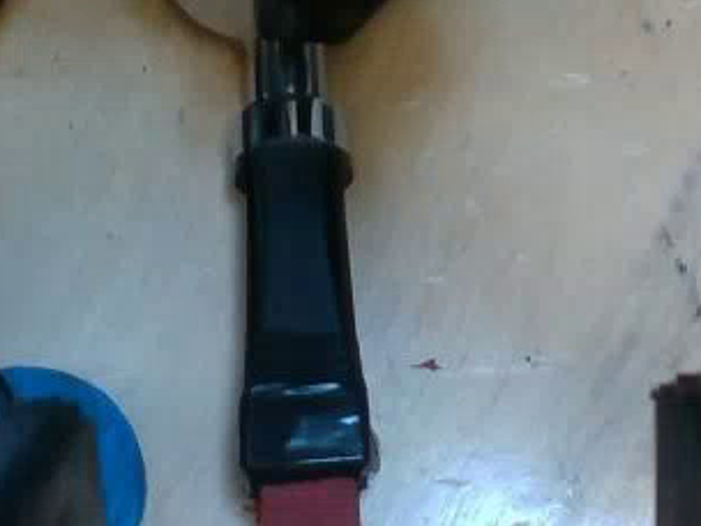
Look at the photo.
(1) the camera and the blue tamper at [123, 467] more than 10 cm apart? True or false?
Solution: true
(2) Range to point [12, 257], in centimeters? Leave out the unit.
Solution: 31.0
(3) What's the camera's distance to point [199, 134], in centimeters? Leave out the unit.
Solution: 32.0
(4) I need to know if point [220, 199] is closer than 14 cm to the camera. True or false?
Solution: false
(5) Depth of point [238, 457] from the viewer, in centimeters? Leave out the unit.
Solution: 29.6
